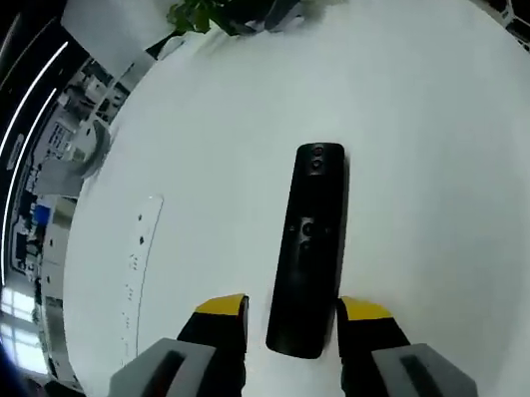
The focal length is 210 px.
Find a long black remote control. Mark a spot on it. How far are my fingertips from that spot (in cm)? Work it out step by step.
Where the fingertips would meet: at (290, 273), depth ~ 12.4 cm
Long black remote control: at (306, 284), depth ~ 11.6 cm
Forward = object depth - fingertip depth = 11.6 - 12.4 = -0.8 cm
Right of the fingertips ~ 1.0 cm
Down from the fingertips ~ 0.4 cm
Straight-line distance = sqrt(forward**2 + right**2 + down**2) = sqrt((-0.8)**2 + 1.0**2 + 0.4**2) = 1.3 cm
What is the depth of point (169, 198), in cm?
22.0
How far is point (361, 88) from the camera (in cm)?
19.0
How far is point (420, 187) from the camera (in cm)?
13.6
